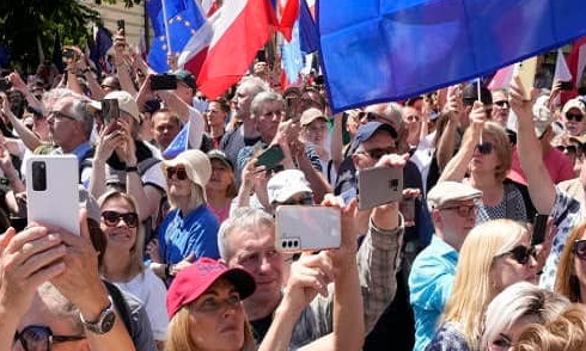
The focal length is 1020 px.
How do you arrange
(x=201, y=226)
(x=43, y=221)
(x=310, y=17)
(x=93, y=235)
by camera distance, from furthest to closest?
(x=310, y=17) > (x=201, y=226) > (x=93, y=235) > (x=43, y=221)

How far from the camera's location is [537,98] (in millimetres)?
9269

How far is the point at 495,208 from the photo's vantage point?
5.70m

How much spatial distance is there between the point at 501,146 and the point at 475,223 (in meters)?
1.07

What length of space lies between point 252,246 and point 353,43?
36.6 inches

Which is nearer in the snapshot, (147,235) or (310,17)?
(147,235)

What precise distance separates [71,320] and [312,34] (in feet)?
25.7

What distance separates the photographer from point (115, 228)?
4681 mm

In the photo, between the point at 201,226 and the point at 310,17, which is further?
the point at 310,17

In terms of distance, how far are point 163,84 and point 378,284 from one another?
16.1 ft

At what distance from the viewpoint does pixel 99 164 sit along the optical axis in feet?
20.3

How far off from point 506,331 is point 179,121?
19.2ft

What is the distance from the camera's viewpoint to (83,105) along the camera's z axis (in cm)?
777

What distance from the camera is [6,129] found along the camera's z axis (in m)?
11.0

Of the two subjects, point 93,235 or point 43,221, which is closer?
point 43,221

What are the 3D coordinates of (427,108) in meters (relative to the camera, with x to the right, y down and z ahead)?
(1.36, -0.69, 10.27)

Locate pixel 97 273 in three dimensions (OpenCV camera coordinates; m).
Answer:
(-0.49, 0.25, 2.64)

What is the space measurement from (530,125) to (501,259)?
1103 mm

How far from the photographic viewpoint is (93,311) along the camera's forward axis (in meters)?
2.66

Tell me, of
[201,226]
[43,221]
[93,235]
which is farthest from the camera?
[201,226]

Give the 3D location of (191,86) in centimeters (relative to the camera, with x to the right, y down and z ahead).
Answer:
(-97, -86, 1026)

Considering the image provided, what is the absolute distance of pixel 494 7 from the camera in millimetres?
3892

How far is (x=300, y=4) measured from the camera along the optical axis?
11.9 meters
